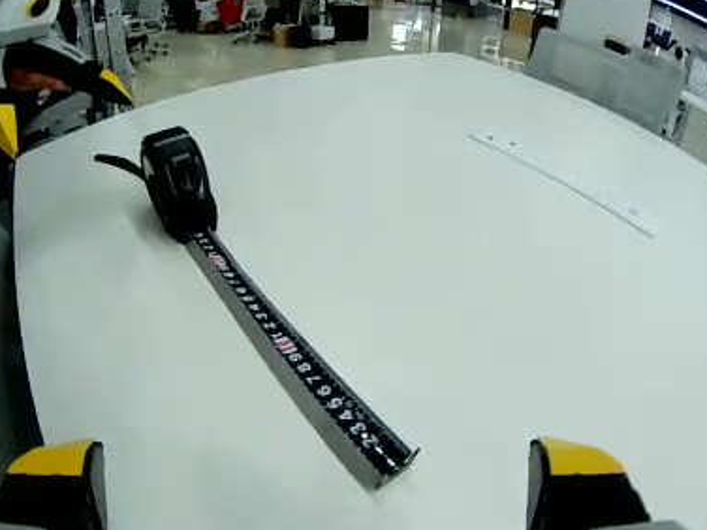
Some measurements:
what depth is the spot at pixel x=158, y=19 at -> 380.8 cm
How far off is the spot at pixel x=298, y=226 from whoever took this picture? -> 34.1 cm
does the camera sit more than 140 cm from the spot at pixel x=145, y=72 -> yep
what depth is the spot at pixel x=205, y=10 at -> 422.5 cm
